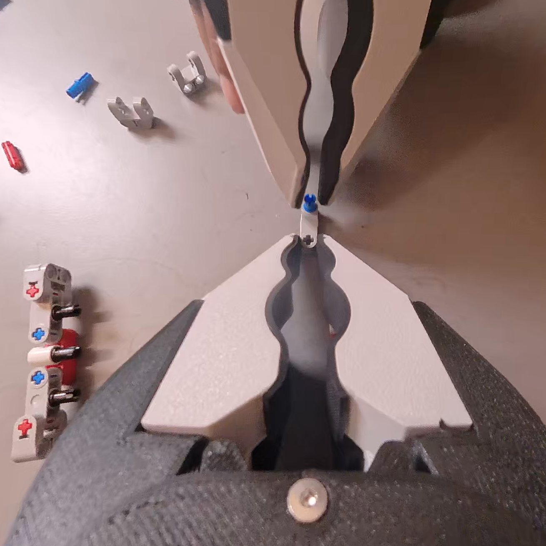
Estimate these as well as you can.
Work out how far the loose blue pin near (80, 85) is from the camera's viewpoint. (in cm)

18.4 centimeters

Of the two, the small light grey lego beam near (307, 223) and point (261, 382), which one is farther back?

The small light grey lego beam near (307, 223)

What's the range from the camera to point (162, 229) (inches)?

6.5 inches

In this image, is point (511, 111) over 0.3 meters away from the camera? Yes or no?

No

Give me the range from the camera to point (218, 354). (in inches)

3.2 inches

